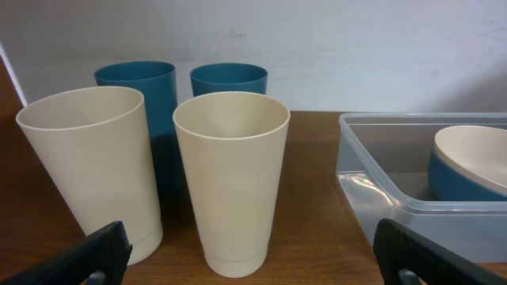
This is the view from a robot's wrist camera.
**Which way should the gripper move sideways to get away from the blue cup at pixel (230, 76), left or right?**
right

**Could you check if the container at pixel (386, 139) is to the left or right of the blue cup at pixel (230, 76) in this image?**
right

**Which vertical direction in the frame gets the blue cup at pixel (230, 76) over to the container at pixel (386, 139)?**
down

